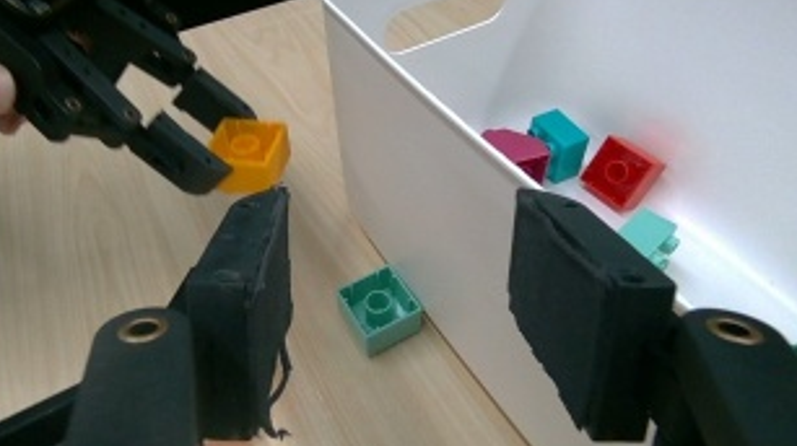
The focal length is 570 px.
<question>Before I do anything, I need to know how wide the teal block at pixel (382, 307) is.
a: 0.035 m
b: 0.062 m</question>
<answer>a</answer>
<question>How far back from the lens is the teal block at pixel (382, 307)?
a: 0.148 m
b: 0.040 m
c: 0.077 m
d: 0.285 m</question>
<answer>d</answer>
